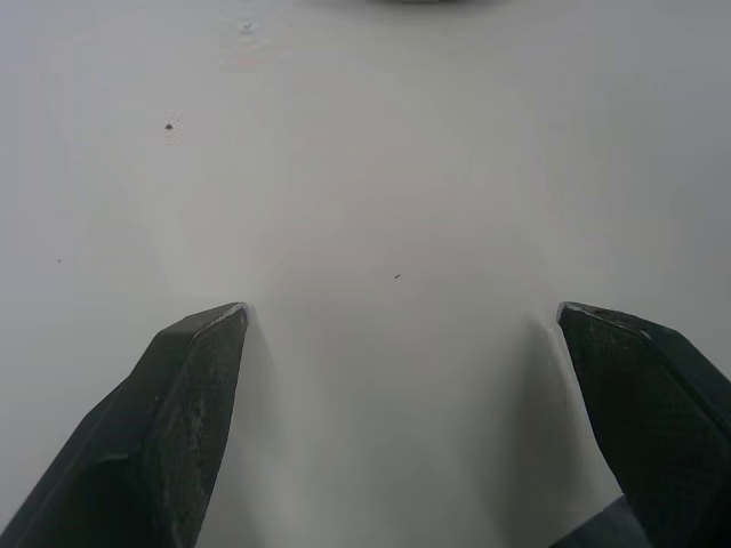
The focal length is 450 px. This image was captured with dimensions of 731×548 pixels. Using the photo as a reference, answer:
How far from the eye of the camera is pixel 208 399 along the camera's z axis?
7.6 centimetres

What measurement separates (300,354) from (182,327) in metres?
0.031

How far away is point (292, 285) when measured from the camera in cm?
10.5

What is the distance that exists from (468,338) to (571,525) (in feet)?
0.144

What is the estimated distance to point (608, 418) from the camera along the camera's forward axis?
81 mm

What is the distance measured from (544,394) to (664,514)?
0.121 feet

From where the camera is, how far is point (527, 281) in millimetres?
110

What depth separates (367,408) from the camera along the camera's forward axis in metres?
0.099

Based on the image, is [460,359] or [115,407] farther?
[460,359]

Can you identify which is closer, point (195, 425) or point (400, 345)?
point (195, 425)

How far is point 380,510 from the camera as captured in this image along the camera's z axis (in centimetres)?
9.2

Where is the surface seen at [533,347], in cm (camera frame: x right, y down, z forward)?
(4.0, 1.7, 10.5)

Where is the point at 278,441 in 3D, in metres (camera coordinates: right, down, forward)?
(-0.019, 0.035, 0.095)

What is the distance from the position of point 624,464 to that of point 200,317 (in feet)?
0.258

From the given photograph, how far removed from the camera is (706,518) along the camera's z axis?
60mm

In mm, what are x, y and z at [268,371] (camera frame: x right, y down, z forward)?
(-21, 21, 99)

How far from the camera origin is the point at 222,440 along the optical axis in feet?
0.260

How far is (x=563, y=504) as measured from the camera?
0.095m

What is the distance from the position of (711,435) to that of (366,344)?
0.209ft

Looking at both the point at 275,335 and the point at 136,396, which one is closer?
the point at 136,396
